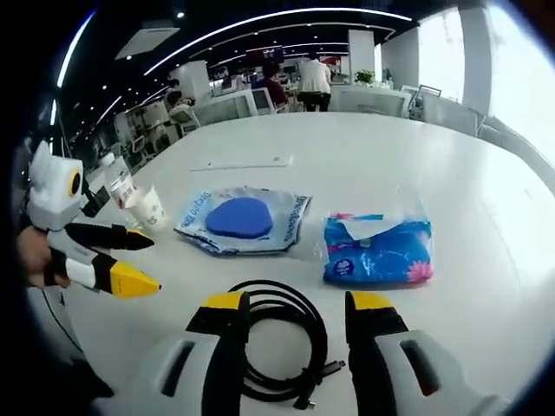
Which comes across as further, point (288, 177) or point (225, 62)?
point (225, 62)

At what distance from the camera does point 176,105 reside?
2.09 meters

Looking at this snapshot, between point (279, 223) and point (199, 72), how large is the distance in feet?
16.50

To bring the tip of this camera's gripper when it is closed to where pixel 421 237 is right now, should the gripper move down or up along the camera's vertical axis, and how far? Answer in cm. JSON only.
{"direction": "up", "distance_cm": 2.6}

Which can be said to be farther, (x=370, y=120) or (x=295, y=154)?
(x=370, y=120)

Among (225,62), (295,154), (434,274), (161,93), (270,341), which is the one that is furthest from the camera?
(161,93)

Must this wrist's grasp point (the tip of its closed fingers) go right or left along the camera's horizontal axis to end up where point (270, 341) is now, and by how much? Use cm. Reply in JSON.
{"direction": "left", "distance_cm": 3.4}

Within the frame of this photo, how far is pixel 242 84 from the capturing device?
9.055 feet

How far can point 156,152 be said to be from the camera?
3384mm

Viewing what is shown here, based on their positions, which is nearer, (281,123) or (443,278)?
(443,278)

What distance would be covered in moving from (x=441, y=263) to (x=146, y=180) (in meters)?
0.82

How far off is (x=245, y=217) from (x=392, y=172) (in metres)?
0.32

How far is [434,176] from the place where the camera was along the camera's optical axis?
337mm

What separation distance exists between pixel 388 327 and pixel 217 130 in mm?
992

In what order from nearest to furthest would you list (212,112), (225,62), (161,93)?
(212,112) < (225,62) < (161,93)

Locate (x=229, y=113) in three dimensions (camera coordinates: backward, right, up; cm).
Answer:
(-96.8, -39.3, 60.6)

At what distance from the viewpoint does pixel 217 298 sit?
92 mm

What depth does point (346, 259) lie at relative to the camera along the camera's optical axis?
0.601ft

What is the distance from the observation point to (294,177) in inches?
14.70

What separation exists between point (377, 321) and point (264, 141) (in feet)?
1.90

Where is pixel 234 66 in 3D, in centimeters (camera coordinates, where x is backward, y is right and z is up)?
(-250.4, -109.2, 270.6)

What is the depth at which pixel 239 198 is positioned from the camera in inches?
12.27

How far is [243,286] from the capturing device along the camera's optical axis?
0.20m

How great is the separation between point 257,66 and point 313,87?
133.3 centimetres

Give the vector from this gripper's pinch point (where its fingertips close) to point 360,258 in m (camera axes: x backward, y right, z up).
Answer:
(-0.057, 0.061, 0.005)

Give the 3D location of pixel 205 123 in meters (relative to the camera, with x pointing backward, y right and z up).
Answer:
(-1.020, -0.577, 0.584)

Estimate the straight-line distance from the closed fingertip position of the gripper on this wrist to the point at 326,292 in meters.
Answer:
0.07
